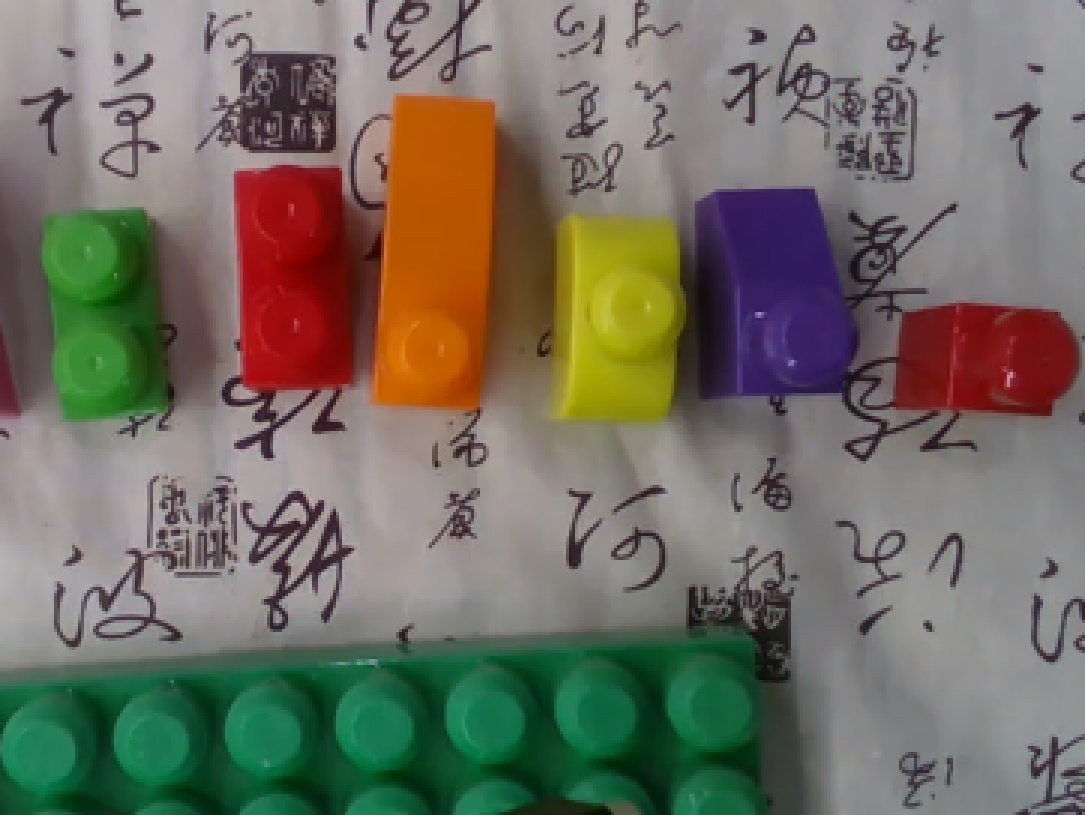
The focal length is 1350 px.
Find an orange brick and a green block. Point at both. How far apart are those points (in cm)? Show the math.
Orange brick: pixel (439, 238), depth: about 38.8 cm
Green block: pixel (97, 244), depth: about 38.5 cm
Gap in the image plane: about 9.7 cm
Depth gap = 38.8 - 38.5 = 0.3 cm
Straight-line distance = sqrt(gap in the image plane^2 + depth gap^2) = sqrt(9.7^2 + 0.3^2) = 9.7 cm
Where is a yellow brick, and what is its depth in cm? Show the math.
Pixel: (618, 277)
Edge pixels: (616, 421), (624, 220)
Apparent size = sqrt((624 - 616)^2 + (421 - 220)^2) = 201 px
Real size: about 5.8 cm
Distance = focal length * real size / apparent size = 1350 * 5.8 / 201 = 39.0 cm
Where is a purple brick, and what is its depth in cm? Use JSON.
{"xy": [777, 337], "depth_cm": 37.1}
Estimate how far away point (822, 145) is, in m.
0.427
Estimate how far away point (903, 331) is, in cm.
42.4
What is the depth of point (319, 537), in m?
0.423
